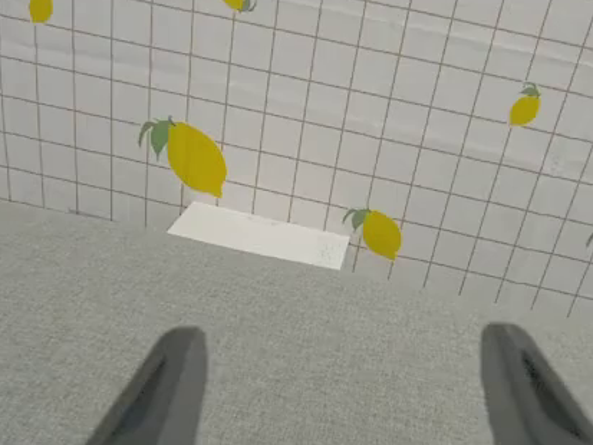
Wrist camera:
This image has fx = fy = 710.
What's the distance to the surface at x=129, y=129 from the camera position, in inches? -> 36.6in
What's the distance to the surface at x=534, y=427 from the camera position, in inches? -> 3.2in
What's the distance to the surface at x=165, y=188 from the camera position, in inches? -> 37.6in
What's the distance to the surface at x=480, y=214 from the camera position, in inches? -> 35.1in
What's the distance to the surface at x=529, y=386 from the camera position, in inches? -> 3.5in
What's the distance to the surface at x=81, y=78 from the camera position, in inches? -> 35.9in
